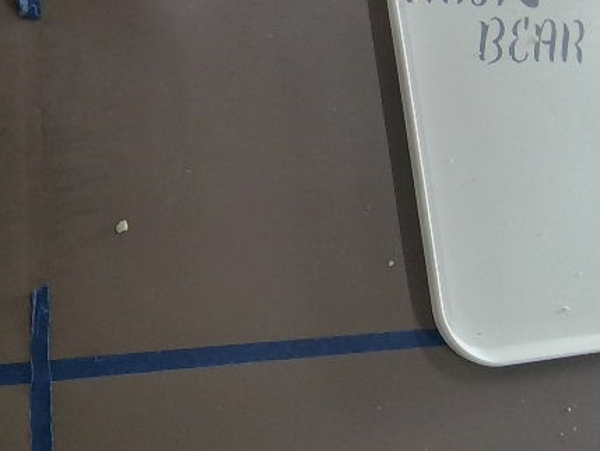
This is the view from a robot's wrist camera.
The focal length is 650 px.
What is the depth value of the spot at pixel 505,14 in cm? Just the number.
42.1
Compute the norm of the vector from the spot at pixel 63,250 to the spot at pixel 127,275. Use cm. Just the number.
3.3
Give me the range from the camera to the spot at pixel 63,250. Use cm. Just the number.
30.9
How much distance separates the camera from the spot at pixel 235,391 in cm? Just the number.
32.3
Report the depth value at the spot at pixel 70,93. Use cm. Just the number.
32.4
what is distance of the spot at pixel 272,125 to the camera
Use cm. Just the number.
35.7
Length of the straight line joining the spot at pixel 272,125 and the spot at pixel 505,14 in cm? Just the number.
17.6
